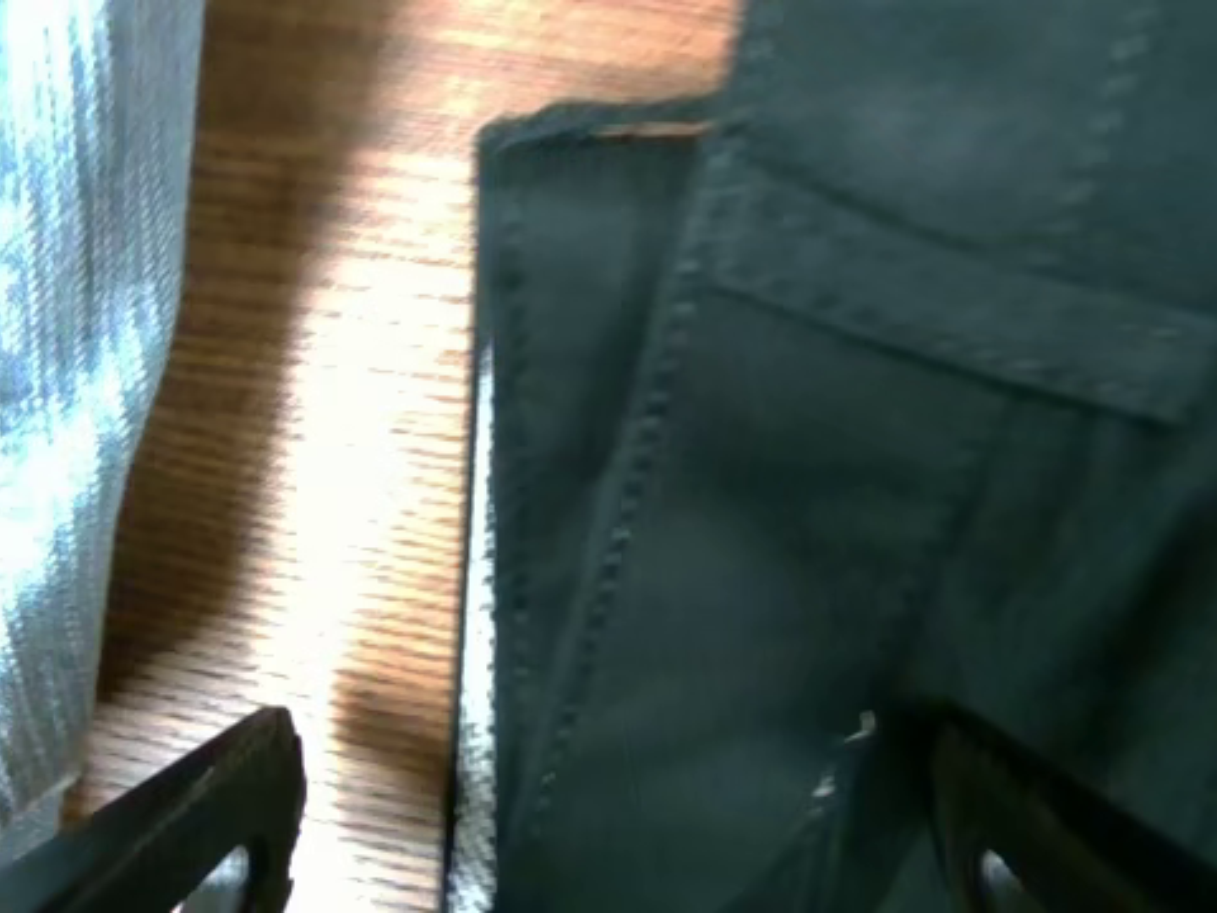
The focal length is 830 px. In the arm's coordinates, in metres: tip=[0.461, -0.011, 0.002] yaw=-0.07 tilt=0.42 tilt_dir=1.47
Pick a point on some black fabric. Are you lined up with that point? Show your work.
Black fabric: at (962, 341)
Where the gripper would land: (614, 726)
Offset right in the picture: about 0.042 m
Offset up in the picture: about 0.049 m
Picture right, in the arm's axes = (cos(yaw), sin(yaw)) = (cos(-0.07), sin(-0.07)) = (0.998, -0.070)
Picture up, in the arm's axes = (-sin(yaw), cos(yaw)) = (0.070, 0.998)
Move = offset right * picture right + offset up * picture up = 0.042 * (0.998, -0.070) + 0.049 * (0.070, 0.998) = (0.045, 0.046) m
Goal = tip + move = (0.461, -0.011) + (0.045, 0.046) = (0.506, 0.035) m
Length of the move = sqrt(0.045^2 + 0.046^2) = 0.064 m
Lined up (within 0.02 m)? 0.064 >= 0.02, so no
